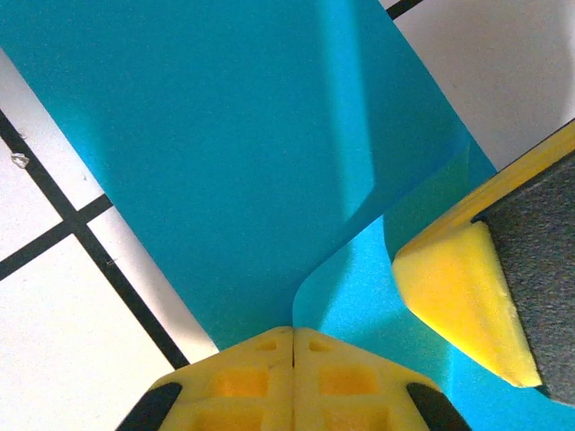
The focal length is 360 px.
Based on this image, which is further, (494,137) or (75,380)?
(494,137)

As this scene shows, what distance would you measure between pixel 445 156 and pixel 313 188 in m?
0.042

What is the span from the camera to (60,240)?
0.295ft

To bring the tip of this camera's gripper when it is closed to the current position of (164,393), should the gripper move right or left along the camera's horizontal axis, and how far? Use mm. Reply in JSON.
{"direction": "left", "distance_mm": 23}

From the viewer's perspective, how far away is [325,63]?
104mm

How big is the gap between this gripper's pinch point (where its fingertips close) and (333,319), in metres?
0.014

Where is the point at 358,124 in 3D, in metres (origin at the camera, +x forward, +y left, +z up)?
(0.104, -0.021, 0.027)

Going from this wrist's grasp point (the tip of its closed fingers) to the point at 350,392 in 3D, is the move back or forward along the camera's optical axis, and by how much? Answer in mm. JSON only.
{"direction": "back", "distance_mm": 20}

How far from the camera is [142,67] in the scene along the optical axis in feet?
0.314

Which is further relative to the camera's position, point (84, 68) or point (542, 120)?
point (542, 120)

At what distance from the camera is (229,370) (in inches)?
2.80

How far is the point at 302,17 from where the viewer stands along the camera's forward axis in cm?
10.4

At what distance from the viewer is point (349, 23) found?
0.349ft

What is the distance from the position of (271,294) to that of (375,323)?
30mm

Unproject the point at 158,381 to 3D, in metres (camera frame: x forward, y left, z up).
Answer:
(0.066, 0.024, -0.031)

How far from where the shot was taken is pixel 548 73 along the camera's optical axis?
116 millimetres

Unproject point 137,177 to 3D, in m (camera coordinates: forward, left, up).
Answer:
(0.094, 0.039, 0.011)

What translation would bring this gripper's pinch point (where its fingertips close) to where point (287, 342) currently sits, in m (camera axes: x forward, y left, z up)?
(-0.013, 0.001, 0.006)

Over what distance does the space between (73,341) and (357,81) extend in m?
0.105

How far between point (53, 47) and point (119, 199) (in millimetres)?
44

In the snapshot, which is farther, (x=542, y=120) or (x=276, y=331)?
(x=542, y=120)

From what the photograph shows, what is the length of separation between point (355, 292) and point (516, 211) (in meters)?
0.049

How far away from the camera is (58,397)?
0.284 ft

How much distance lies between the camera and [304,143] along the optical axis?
0.101 m
